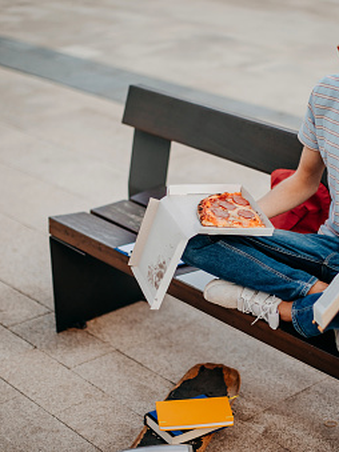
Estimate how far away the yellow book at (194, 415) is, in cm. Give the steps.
Endpoints: (157, 416), (232, 410)
Physical span ≈ 28.6 cm
Apparent span = √((232 - 157)² + (416 - 410)²) = 75 px
Focal length ≈ 690 px
Distance = focal length · physical span / apparent span = 690 · 28.6 / 75 = 263.1 cm
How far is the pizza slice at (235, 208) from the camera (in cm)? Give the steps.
Endpoints: (197, 212), (257, 212)
Physical span ≈ 22.6 cm
Apparent span = 257 - 197 = 60 px
Distance = focal length · physical span / apparent span = 690 · 22.6 / 60 = 259.9 cm
